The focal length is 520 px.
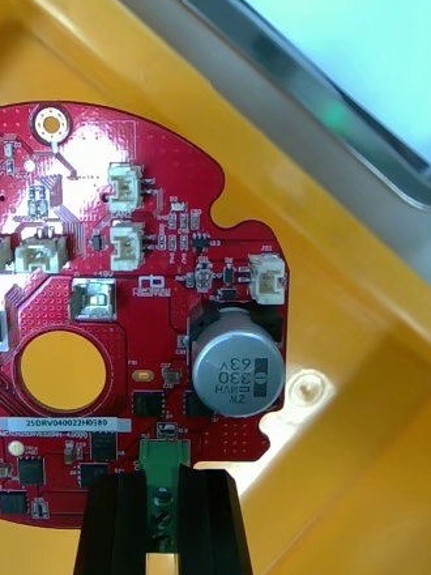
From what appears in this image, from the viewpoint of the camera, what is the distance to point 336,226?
0.563ft

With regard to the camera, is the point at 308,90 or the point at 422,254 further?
the point at 422,254

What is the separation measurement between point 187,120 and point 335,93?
93 millimetres

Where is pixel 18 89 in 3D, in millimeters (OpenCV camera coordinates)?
(-80, -81, 197)

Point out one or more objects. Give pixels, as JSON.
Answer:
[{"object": "green connector", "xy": [165, 452]}]

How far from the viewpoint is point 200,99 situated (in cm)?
15.1

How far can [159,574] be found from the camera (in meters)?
0.27

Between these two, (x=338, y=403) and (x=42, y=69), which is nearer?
(x=42, y=69)

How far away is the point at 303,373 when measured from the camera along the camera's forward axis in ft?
0.86

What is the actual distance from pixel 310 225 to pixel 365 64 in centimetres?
10.0

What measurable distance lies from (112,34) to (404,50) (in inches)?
5.65

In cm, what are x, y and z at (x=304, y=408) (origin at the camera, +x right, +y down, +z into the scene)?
(4.4, 6.0, 26.7)

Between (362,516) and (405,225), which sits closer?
(405,225)

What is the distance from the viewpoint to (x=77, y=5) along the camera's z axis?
0.14 metres

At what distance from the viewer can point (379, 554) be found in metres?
0.25

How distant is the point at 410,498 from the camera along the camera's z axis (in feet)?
0.85

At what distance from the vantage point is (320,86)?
0.21 m

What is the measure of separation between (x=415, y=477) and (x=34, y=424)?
20.9 centimetres
